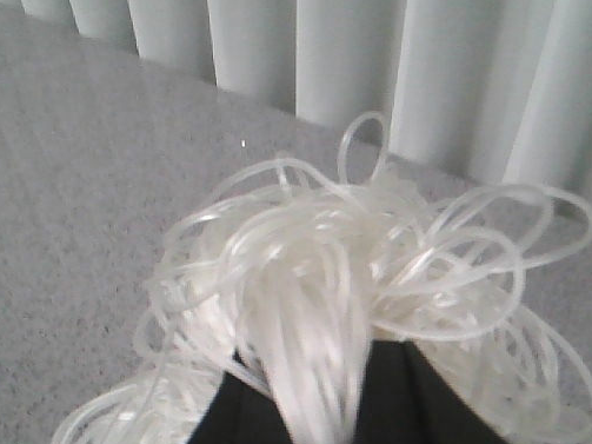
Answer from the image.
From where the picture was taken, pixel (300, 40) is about 63 centimetres away.
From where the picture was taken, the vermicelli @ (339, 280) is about 11 centimetres away.
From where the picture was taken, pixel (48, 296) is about 47 centimetres away.
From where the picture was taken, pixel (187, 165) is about 61 centimetres away.
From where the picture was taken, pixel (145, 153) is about 62 centimetres away.
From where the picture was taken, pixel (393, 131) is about 61 centimetres away.
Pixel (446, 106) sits 58 centimetres from the camera.
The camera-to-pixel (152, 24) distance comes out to 80 centimetres.
